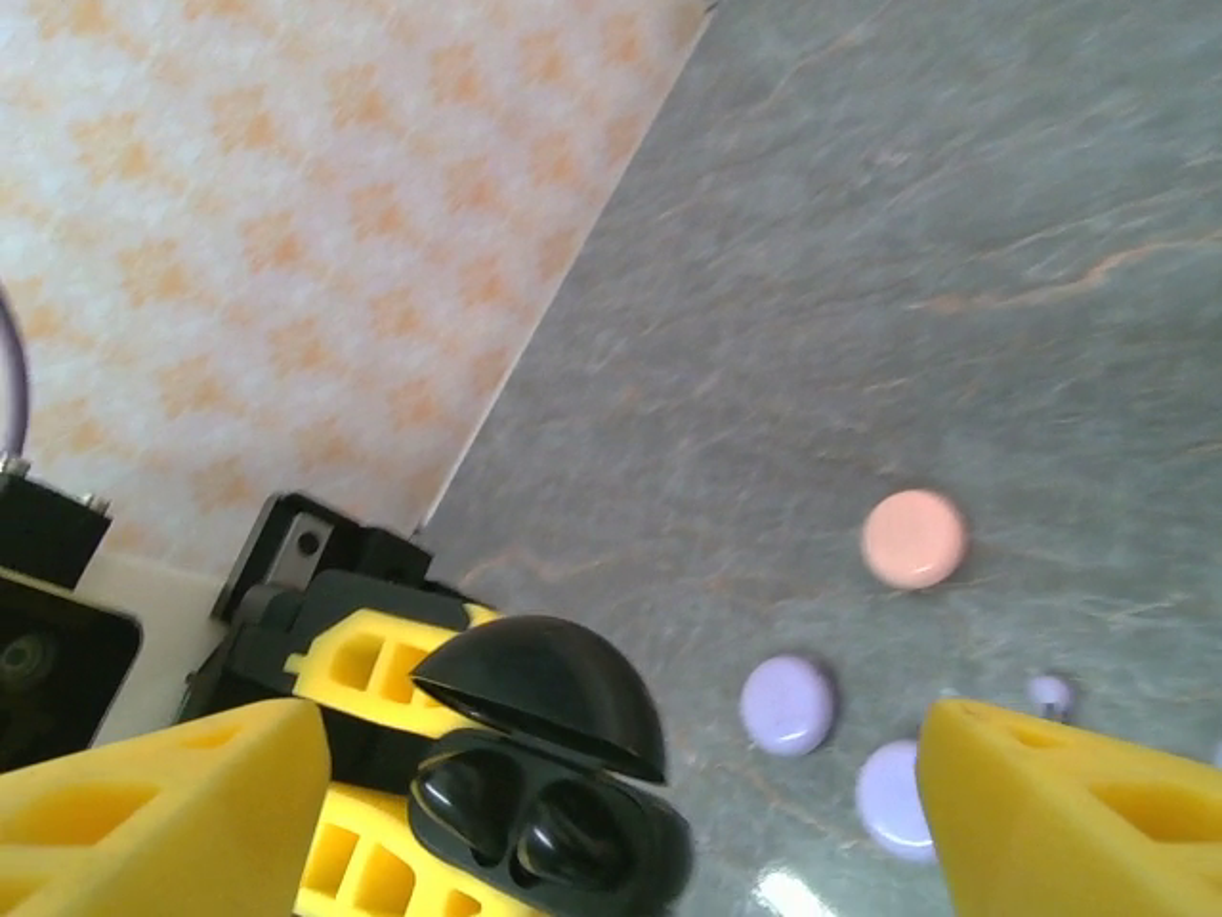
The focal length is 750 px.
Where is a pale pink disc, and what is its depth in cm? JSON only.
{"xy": [913, 535], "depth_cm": 36.1}
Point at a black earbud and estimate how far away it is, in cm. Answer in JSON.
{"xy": [569, 841], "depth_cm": 10.7}
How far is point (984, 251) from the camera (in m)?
0.416
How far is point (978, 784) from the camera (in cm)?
8.0
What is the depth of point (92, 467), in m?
0.608
